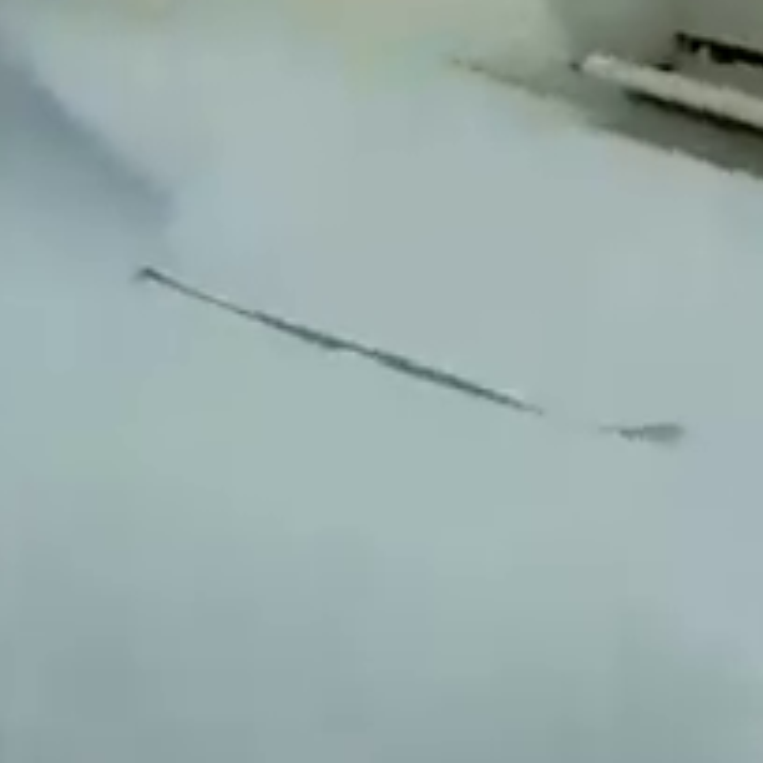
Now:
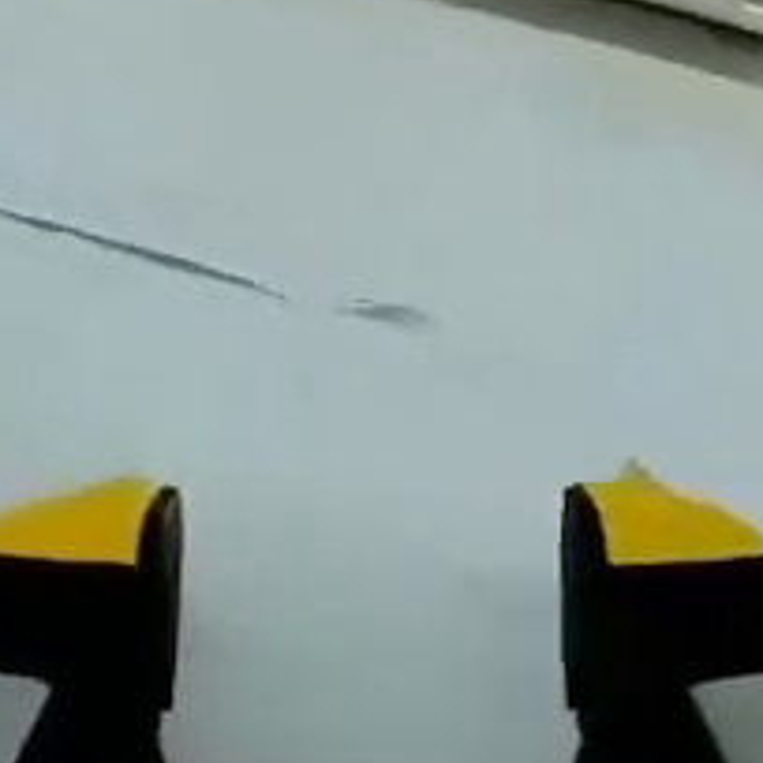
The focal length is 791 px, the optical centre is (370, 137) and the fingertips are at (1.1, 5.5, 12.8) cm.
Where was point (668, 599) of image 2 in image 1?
out of view
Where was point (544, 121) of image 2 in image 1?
[743, 258]
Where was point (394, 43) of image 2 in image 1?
[598, 176]
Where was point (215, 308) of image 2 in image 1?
[460, 416]
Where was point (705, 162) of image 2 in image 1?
out of view
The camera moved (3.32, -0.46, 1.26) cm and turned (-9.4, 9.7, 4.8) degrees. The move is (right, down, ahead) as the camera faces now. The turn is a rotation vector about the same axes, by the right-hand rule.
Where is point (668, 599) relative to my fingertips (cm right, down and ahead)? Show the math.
In image 1: out of view, so can't triangulate
Depth ≈ 7.5 cm
Right of the camera ≈ 3.4 cm
Down from the camera ≈ 5.3 cm
Offset = (right, down, depth) - fingertips = (3.4, 5.3, 7.5) - (1.1, 5.5, 12.8) = (2.3, -0.2, -5.3) cm
Is that point where the fingertips would close? no
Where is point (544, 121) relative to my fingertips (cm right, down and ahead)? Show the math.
In image 1: (743, 258)
Lens distortion: too large to triangulate
Depth ≈ 29.3 cm
Right of the camera = (x - centre x) × depth / focal length = (544 - 370) × 29.3 / 791 = 6.4 cm
Down from the camera = (y - centre y) × depth / focal length = (121 - 137) × 29.3 / 791 = -0.6 cm
Offset = (right, down, depth) - fingertips = (6.4, -0.6, 29.3) - (1.1, 5.5, 12.8) = (5.3, -6.1, 16.5) cm
Is that point where the fingertips would close? no
